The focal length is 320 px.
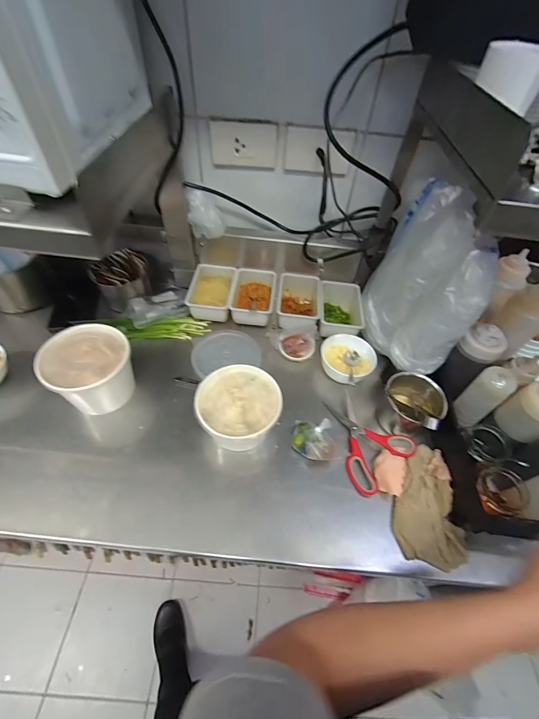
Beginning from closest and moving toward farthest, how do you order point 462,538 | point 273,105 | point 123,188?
1. point 123,188
2. point 462,538
3. point 273,105

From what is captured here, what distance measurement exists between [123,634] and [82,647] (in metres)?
0.122

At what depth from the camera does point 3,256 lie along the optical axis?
0.636 metres

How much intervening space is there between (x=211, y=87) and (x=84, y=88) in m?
0.261

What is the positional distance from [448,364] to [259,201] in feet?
1.961

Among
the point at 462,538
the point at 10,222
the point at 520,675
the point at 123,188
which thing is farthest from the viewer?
the point at 520,675

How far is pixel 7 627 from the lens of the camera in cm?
104.8

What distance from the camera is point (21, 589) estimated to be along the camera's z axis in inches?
43.25

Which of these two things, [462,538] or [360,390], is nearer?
[462,538]

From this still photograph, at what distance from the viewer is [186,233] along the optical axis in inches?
26.26

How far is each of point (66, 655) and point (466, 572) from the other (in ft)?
4.054

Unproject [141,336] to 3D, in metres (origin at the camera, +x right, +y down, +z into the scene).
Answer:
(-0.270, -0.048, 0.679)

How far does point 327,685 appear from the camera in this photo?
25.6cm

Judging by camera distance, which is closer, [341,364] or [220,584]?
[341,364]

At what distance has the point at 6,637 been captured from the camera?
1036 mm

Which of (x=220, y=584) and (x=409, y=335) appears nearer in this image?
(x=409, y=335)

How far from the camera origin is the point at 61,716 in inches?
36.36

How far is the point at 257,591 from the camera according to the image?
1.125m

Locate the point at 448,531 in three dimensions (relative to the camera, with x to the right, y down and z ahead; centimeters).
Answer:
(26.9, 25.9, 48.2)

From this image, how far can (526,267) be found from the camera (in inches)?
20.68

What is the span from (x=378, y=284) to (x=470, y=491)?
397mm

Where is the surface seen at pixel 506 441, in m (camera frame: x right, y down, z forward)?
(0.363, 0.125, 0.492)

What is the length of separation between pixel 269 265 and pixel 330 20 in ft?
1.476
